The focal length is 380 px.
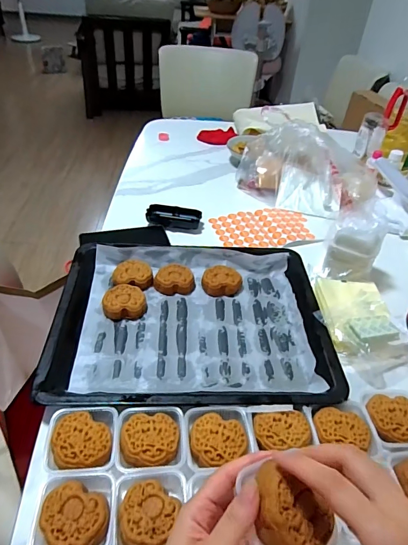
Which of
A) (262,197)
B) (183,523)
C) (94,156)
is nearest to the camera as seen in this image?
(183,523)

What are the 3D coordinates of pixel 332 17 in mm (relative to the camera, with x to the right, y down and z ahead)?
(782, -1549, 2326)

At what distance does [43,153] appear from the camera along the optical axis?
2503 millimetres

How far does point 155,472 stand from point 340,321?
339mm

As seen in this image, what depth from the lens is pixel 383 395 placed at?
1.571 feet

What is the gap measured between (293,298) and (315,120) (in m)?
0.750

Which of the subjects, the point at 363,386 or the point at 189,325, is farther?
the point at 189,325

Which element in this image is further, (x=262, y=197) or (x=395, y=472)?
(x=262, y=197)

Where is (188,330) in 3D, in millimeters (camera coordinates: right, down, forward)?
(-23, 87, 575)

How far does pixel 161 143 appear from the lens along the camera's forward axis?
3.528ft

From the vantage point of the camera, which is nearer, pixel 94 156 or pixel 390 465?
pixel 390 465

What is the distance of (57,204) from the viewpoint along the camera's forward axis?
2.147 meters

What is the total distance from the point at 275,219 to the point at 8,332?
0.578 metres

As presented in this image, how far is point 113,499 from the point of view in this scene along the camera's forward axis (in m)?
0.380

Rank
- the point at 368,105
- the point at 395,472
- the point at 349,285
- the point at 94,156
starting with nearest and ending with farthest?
the point at 395,472 < the point at 349,285 < the point at 368,105 < the point at 94,156

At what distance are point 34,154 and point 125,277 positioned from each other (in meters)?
2.274

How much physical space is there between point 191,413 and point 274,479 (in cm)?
18.6

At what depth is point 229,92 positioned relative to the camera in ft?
5.605

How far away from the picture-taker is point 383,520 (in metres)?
0.230

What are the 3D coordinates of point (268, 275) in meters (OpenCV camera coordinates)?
(0.115, 0.005, 0.681)

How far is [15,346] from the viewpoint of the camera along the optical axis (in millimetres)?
752

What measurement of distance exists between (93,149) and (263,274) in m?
2.193

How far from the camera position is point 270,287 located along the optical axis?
0.657 metres
